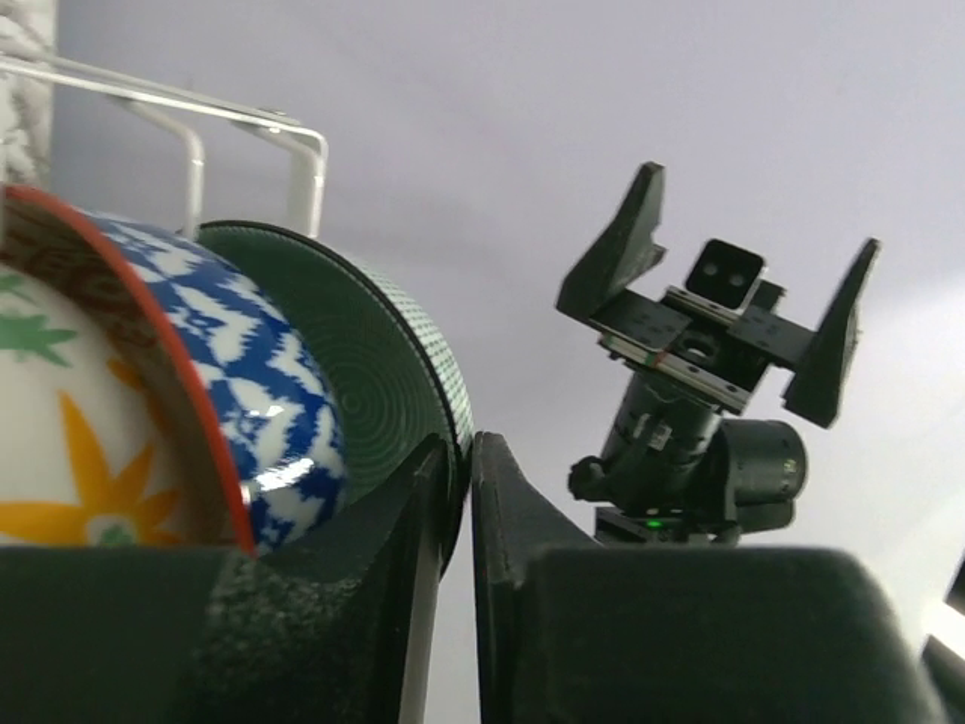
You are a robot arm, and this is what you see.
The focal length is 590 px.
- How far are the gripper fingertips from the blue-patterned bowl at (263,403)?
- ~61 millimetres
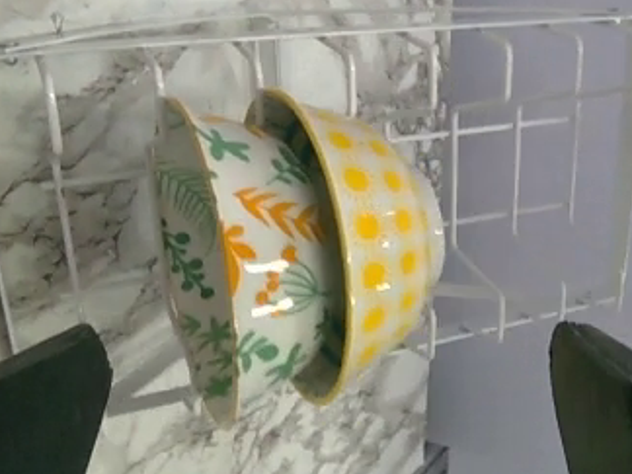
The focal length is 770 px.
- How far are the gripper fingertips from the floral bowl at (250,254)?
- ~89 millimetres
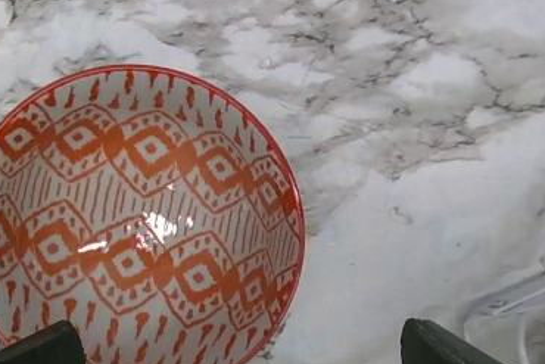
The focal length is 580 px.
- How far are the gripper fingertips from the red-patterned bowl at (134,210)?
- ~115 millimetres
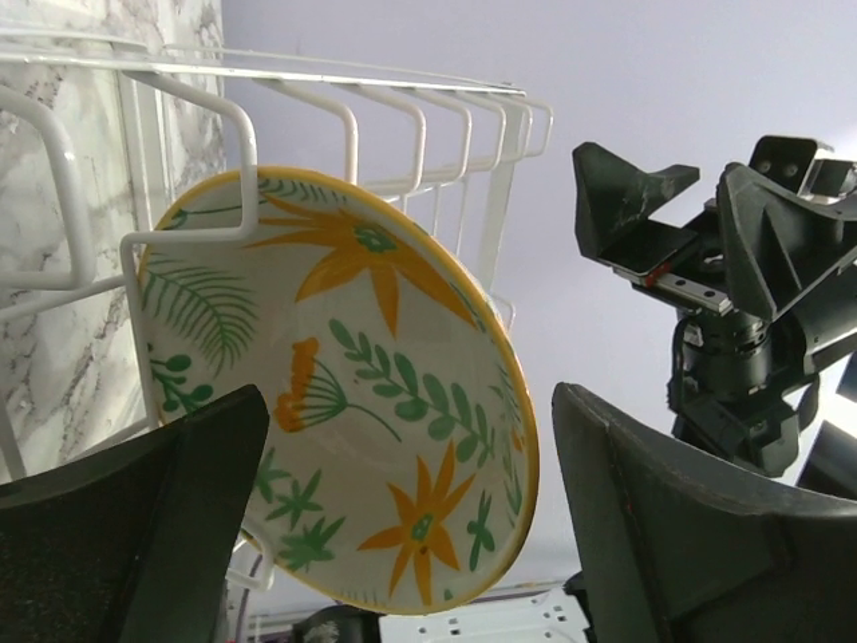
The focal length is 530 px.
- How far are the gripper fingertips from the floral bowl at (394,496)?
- ~37 millimetres
